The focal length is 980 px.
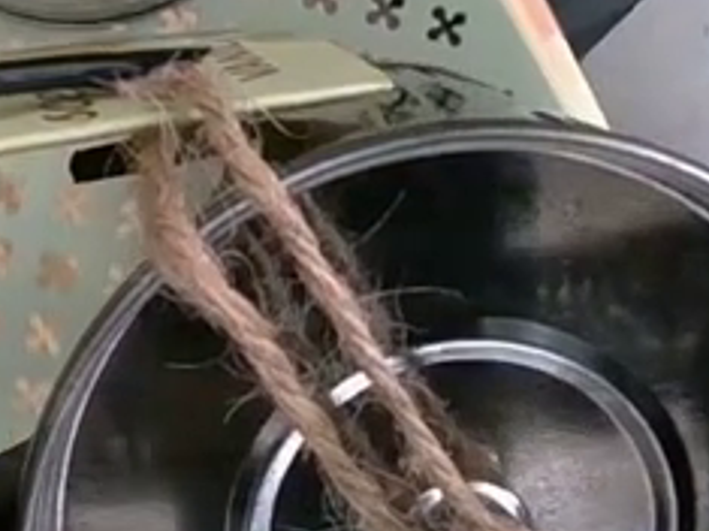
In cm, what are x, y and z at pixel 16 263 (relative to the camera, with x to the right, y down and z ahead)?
(-5.9, 0.0, 17.3)

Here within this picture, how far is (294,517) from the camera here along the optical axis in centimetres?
8.6

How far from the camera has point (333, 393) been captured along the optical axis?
0.081 m

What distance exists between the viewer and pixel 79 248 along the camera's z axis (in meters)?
0.175

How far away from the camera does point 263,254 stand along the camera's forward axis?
79mm

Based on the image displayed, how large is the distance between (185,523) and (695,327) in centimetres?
4.7

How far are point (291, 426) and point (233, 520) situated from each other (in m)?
0.011

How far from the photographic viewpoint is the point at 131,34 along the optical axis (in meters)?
0.171

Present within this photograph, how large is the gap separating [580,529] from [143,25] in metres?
0.120

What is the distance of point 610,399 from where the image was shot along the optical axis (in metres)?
0.087

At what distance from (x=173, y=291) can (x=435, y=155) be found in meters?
0.023

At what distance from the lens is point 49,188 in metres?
0.174

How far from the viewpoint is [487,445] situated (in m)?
0.085

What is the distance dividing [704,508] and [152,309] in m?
0.052

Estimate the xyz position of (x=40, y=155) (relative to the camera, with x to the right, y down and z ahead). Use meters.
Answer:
(-0.055, -0.019, 0.173)

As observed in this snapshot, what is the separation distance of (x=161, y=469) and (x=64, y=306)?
98 millimetres

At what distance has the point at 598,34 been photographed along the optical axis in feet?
2.294

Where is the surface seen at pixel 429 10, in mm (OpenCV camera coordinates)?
(13, -45, 178)
